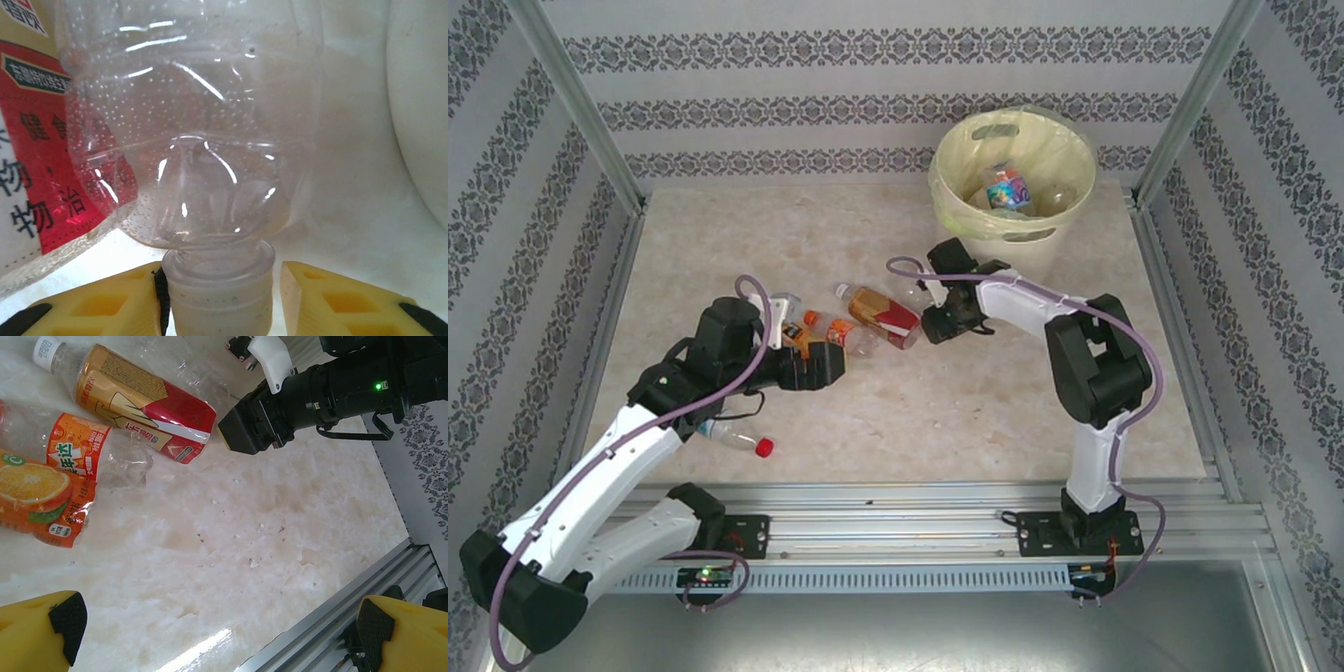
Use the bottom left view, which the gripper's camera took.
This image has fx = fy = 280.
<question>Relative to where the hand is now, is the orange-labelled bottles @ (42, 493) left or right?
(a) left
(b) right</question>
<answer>(a)</answer>
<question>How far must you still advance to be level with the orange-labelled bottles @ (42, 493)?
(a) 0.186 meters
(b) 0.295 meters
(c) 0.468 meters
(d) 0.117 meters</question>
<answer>(d)</answer>
